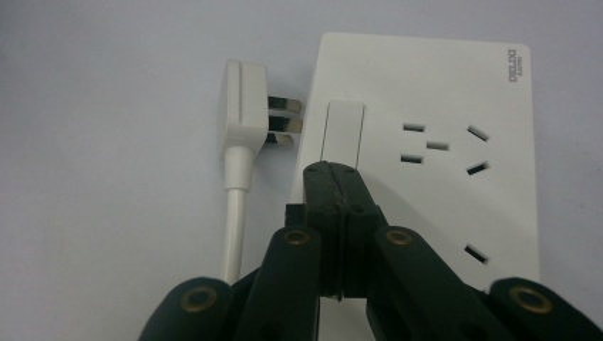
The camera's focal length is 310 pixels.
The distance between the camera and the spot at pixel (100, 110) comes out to 17 cm.
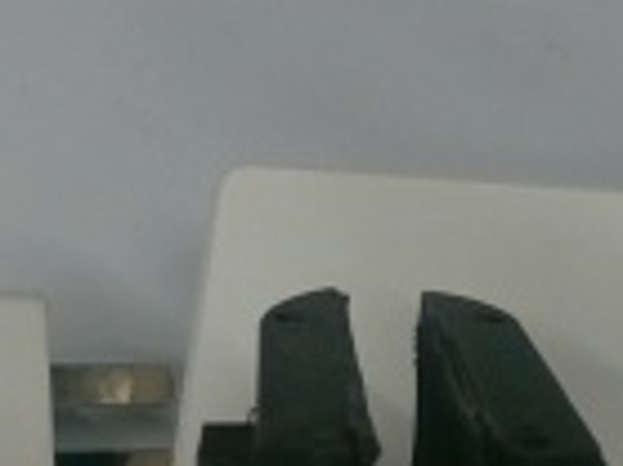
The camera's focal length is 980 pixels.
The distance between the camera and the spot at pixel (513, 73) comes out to 17 cm.
